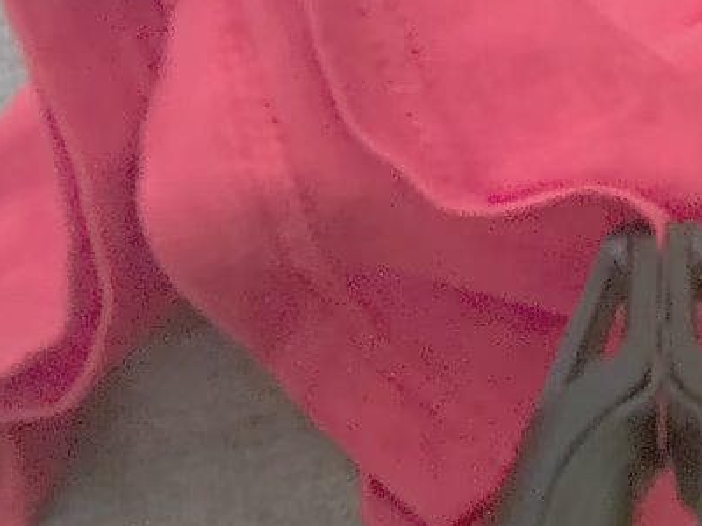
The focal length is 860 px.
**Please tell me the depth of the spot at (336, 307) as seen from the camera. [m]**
0.121 m

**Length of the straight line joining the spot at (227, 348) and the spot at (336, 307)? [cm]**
4.4 cm

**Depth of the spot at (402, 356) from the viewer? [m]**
0.126 m

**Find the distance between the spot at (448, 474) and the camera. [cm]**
13.1 cm

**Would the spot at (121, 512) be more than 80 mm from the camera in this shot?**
yes

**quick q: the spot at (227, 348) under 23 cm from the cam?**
yes

